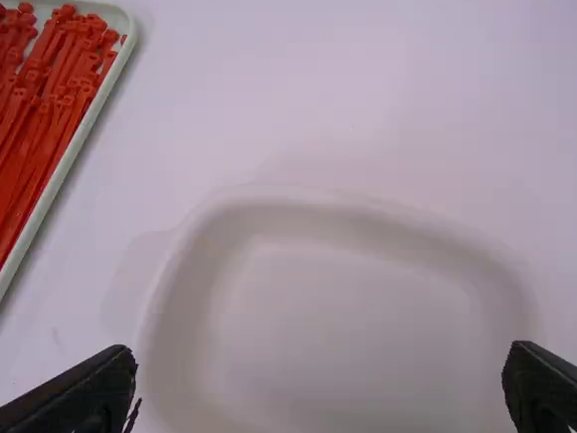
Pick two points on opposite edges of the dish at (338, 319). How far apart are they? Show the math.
Actual size ≈ 18.6 cm
Edges: (145, 326), (528, 326)
Apparent size = 528 − 145 = 383 px
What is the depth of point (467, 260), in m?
0.205
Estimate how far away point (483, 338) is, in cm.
20.4
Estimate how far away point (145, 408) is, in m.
0.182
